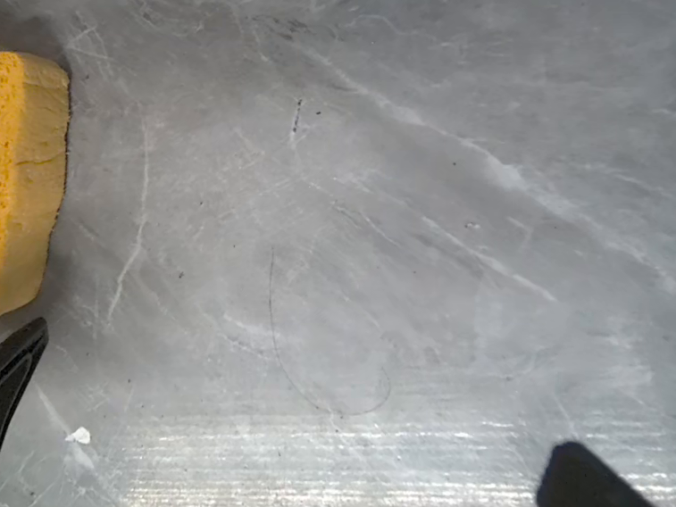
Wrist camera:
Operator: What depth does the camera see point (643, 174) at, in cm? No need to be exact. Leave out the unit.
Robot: 23
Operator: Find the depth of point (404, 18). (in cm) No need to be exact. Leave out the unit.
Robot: 23
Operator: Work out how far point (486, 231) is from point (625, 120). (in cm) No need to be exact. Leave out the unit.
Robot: 6
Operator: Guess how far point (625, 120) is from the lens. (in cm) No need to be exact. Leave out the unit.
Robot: 22
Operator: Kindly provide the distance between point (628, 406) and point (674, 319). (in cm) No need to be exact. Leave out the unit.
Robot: 3
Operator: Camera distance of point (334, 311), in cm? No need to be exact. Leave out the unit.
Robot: 25
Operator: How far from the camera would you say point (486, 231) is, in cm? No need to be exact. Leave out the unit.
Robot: 24
